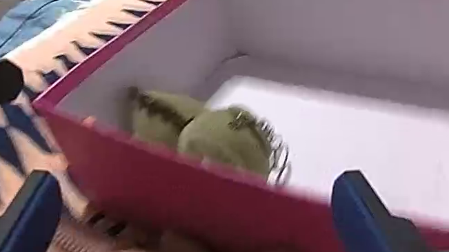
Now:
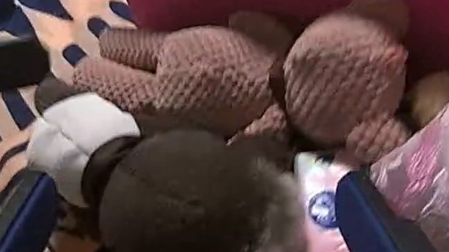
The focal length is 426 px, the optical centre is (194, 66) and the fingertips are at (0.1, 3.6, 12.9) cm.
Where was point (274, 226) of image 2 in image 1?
out of view
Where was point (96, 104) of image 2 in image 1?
out of view
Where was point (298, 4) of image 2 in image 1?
[219, 240]
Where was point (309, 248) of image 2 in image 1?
out of view
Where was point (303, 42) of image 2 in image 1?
out of view
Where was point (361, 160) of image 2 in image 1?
out of view
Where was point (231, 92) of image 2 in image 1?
out of view
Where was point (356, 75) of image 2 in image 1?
out of view
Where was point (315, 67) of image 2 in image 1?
out of view
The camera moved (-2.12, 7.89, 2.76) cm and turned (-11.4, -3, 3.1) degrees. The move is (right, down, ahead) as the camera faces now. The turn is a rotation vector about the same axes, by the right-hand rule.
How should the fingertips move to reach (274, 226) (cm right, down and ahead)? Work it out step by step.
In image 1: out of view, so can't triangulate
Estimated depth ≈ 11.7 cm
Right of the camera ≈ 2.4 cm
Down from the camera ≈ 4.7 cm
Offset = (right, down, depth) - fingertips = (2.4, 4.7, 11.7) - (0.1, 3.6, 12.9) = (2.3, 1.1, -1.2) cm
Between the fingers? maybe
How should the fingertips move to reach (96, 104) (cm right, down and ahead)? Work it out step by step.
In image 1: out of view, so can't triangulate
Estimated depth ≈ 16.8 cm
Right of the camera = (x - centre x) × depth / focal length = (96 - 194) × 16.8 / 426 = -3.9 cm
Down from the camera = (y - centre y) × depth / focal length = (104 - 66) × 16.8 / 426 = 1.5 cm
Offset = (right, down, depth) - fingertips = (-3.9, 1.5, 16.8) - (0.1, 3.6, 12.9) = (-4.0, -2.1, 3.9) cm
Between the fingers? no
